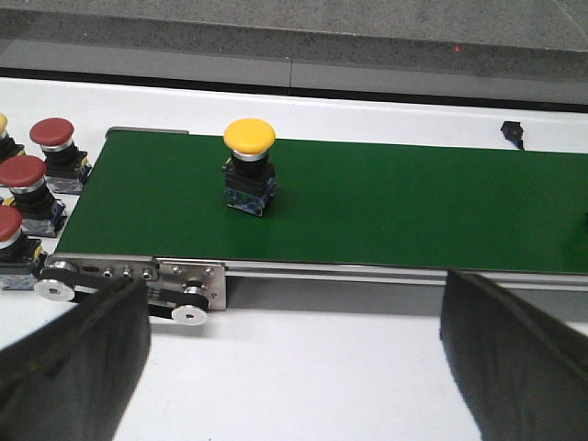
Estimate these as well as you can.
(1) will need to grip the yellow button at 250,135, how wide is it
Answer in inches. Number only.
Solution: 1.4
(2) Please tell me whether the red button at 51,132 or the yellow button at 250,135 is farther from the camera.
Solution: red button
